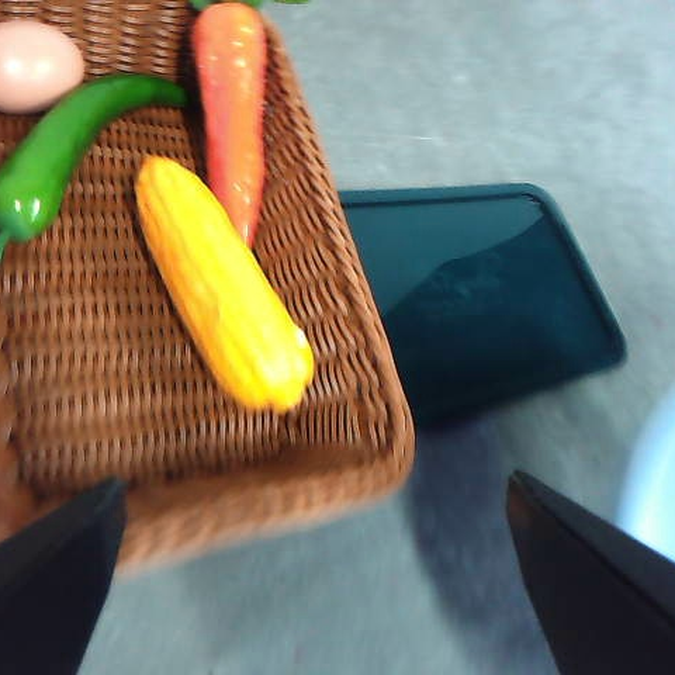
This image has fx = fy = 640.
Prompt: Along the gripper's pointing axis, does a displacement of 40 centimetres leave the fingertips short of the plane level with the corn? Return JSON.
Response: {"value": false}

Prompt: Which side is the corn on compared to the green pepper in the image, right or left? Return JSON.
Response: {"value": "right"}

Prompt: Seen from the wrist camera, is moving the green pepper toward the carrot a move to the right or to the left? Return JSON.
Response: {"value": "right"}

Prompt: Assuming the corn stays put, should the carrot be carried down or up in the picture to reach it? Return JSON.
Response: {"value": "down"}

